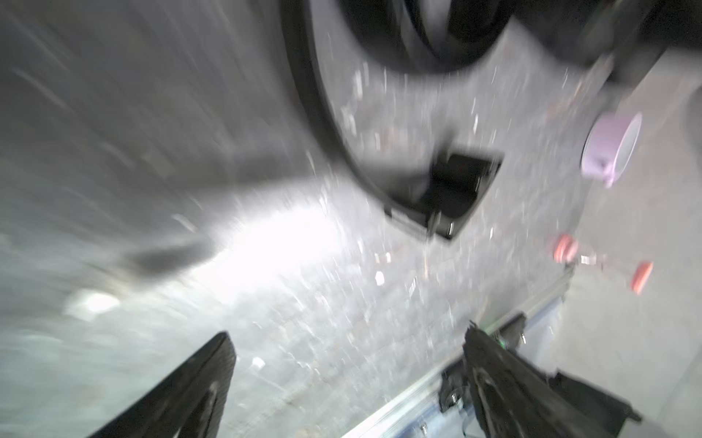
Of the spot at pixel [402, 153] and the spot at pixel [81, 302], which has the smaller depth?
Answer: The spot at pixel [81, 302].
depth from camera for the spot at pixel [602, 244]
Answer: 47.0 centimetres.
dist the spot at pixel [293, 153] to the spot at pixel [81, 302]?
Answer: 10.4 centimetres.
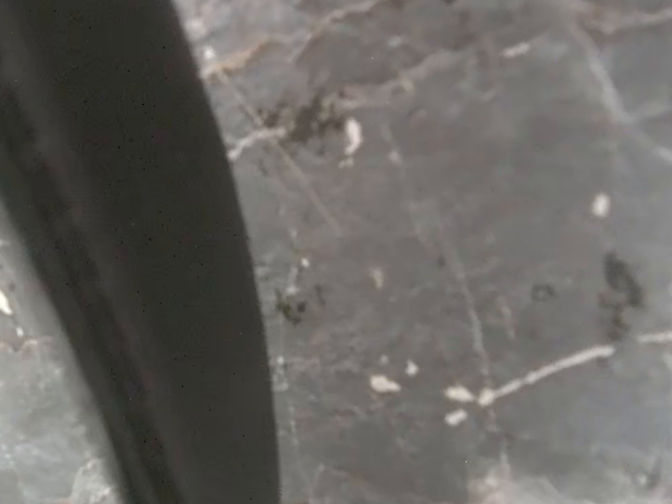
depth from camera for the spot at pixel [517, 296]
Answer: 8.4 centimetres.
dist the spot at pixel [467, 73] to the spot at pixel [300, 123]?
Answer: 2.1 centimetres.
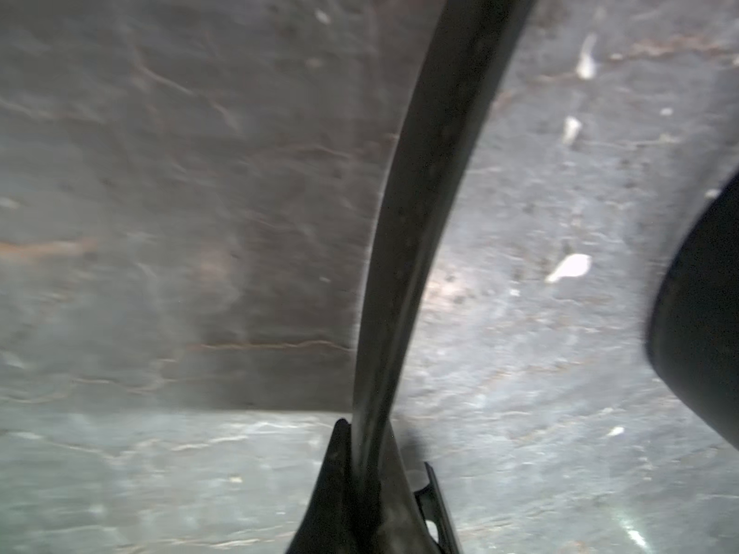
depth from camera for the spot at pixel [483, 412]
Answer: 11.5 centimetres.
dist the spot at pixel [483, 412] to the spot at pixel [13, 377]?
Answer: 14.0 centimetres.
